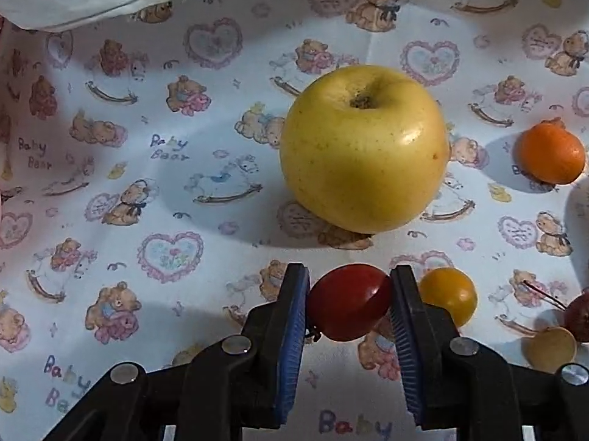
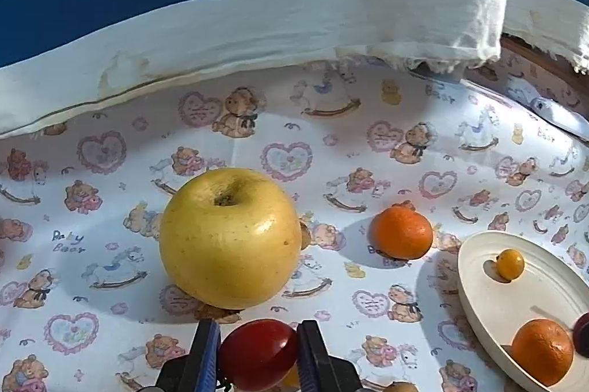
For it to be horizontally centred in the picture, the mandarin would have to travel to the left.
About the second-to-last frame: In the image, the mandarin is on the right.
